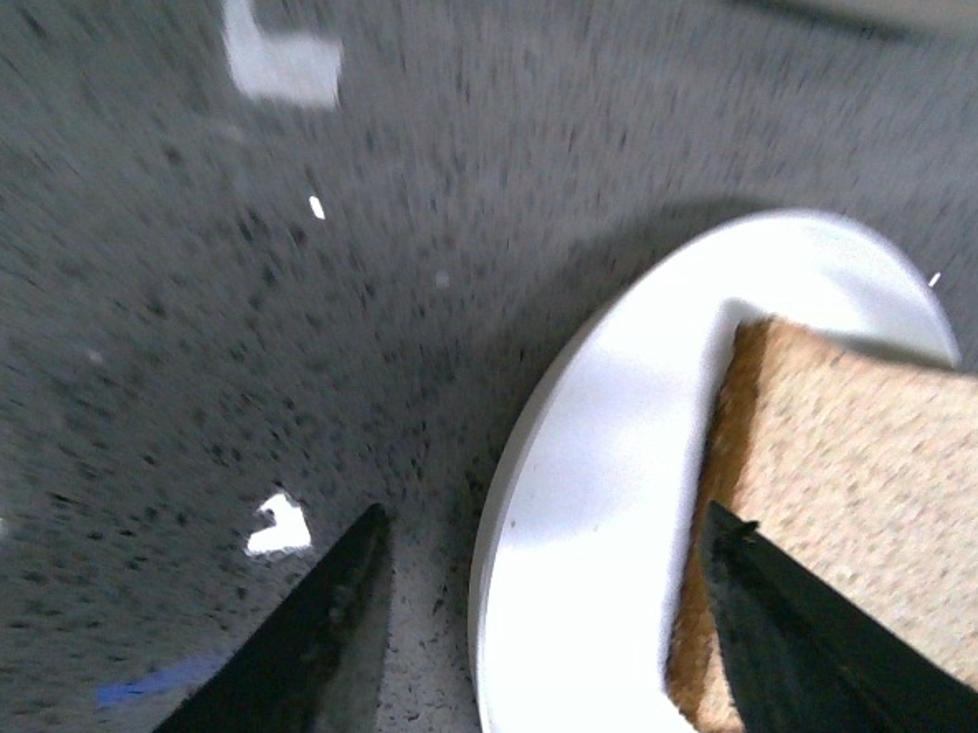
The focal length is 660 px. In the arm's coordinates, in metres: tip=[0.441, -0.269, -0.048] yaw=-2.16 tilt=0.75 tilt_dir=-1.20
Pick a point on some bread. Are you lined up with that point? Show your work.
Bread: at (866, 463)
Going straight down, the gripper lands at: (427, 503)
Gap right in the image: about 0.121 m
Gap up in the image: about 0.010 m
Image right, in the arm's axes = (cos(yaw), sin(yaw)) = (cos(-2.16), sin(-2.16)) = (-0.556, -0.831)
Image up, in the arm's axes = (-sin(yaw), cos(yaw)) = (0.831, -0.556)
Move = gap right * image right + gap up * image up = 0.121 * (-0.556, -0.831) + 0.010 * (0.831, -0.556) = (-0.059, -0.106) m
Goal = tip + move = (0.441, -0.269) + (-0.059, -0.106) = (0.382, -0.375) m
Length of the move = sqrt((-0.059)^2 + (-0.106)^2) = 0.121 m
Lined up (within 0.02 m)? 0.121 >= 0.02, so no
